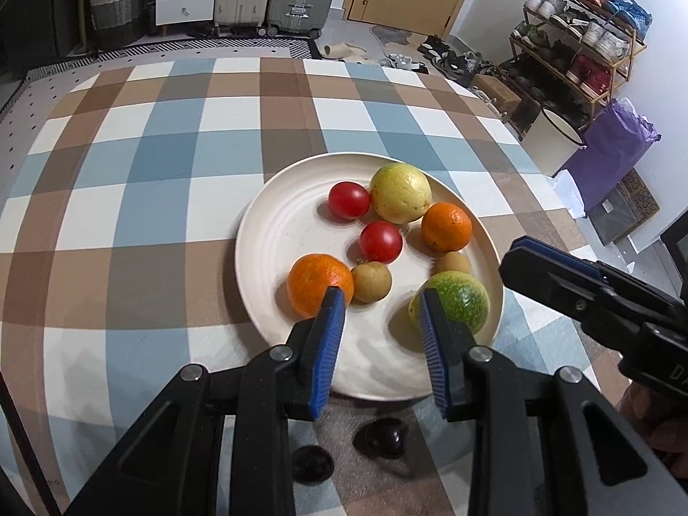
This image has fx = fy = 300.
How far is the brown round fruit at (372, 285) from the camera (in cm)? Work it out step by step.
True span ~ 2.5 cm
Opposite edges: (370, 262), (374, 301)
Span in pixels = sqrt((374 - 370)**2 + (301 - 262)**2) = 39 px
Depth = focal length * true span / span in pixels = 300 * 2.5 / 39 = 19.2 cm
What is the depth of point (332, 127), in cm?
31.5
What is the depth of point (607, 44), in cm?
90.0
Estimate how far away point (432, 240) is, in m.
0.233
